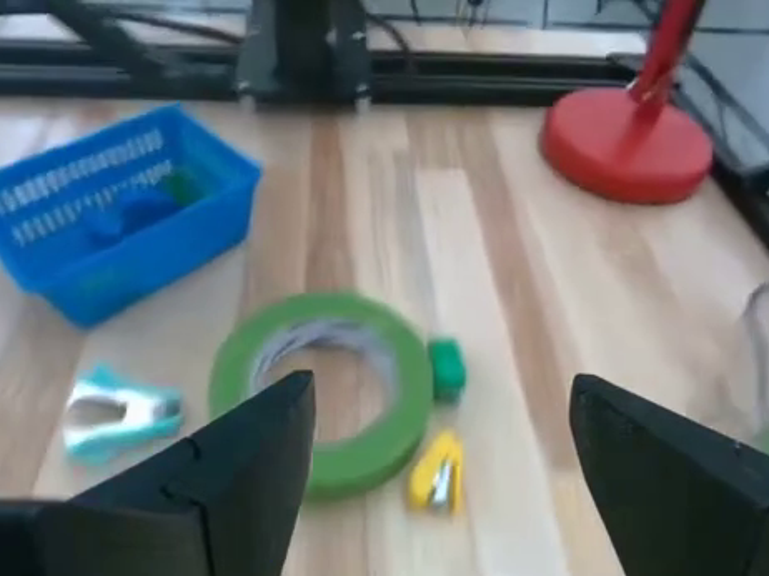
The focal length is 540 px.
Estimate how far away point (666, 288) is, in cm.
38.6
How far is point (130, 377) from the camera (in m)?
0.31
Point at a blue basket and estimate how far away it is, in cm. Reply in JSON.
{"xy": [112, 205], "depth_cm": 39.1}
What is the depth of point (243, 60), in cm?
50.4
